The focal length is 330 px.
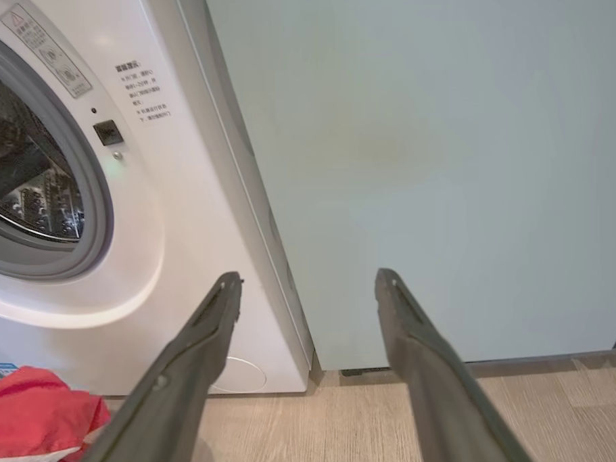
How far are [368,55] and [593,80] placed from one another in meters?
0.18

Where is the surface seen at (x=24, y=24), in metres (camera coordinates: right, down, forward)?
(-0.231, -0.169, 0.254)

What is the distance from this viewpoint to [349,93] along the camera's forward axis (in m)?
0.27

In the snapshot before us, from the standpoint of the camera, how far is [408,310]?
88mm

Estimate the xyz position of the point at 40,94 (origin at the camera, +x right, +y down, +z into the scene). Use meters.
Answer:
(-0.241, -0.123, 0.287)

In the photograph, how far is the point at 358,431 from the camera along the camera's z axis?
0.50 metres

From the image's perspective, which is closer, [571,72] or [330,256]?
[571,72]

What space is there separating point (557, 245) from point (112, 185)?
47.5cm

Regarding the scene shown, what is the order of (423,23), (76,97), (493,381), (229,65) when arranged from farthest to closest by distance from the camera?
(493,381), (76,97), (229,65), (423,23)

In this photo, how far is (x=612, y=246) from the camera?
1.127ft

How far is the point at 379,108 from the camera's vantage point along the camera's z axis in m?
0.27

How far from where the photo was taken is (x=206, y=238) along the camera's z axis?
354 millimetres

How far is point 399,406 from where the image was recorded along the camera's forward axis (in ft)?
1.71

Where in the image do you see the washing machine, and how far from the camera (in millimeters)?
[171,206], 333 millimeters

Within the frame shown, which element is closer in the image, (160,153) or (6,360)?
(160,153)

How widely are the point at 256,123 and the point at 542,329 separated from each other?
43.6cm

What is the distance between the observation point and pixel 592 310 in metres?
0.40

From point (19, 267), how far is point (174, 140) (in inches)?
13.38
